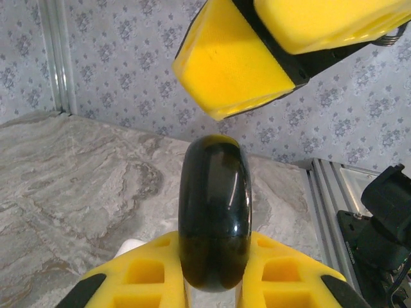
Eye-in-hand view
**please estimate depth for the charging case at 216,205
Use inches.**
2.5

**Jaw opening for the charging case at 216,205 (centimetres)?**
2.0

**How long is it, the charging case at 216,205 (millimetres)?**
45

